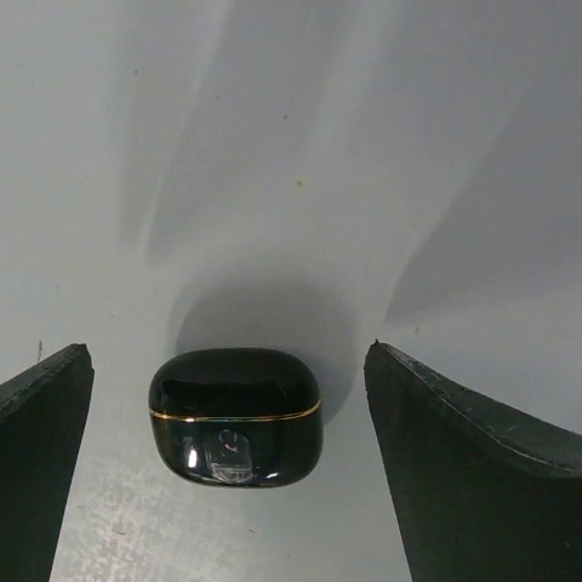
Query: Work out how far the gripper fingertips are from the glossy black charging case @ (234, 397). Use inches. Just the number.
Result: 0.5
